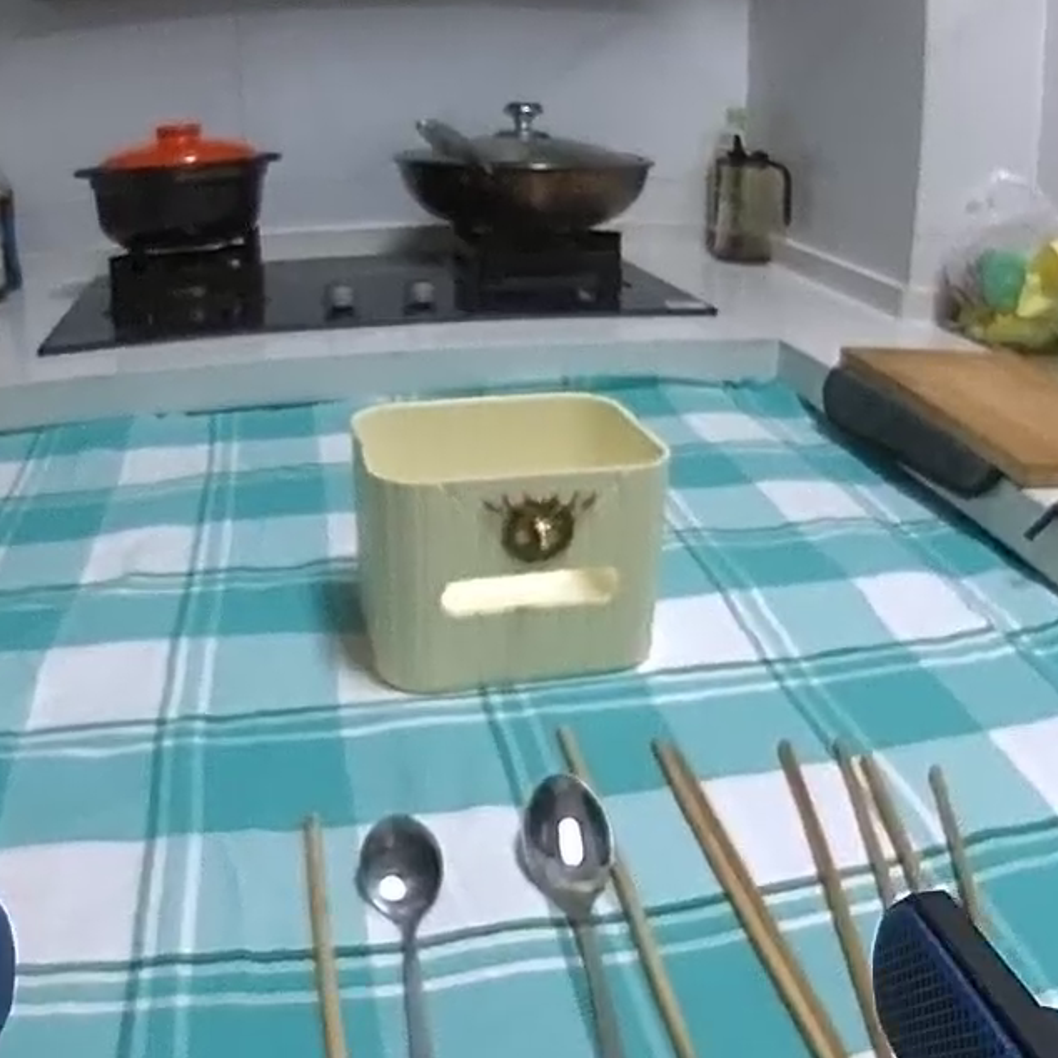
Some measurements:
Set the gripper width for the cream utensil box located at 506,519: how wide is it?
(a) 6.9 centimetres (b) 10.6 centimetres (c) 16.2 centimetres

c

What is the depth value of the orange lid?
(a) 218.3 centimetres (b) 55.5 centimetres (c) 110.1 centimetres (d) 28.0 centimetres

c

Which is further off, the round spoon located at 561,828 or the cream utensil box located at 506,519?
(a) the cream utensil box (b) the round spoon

a

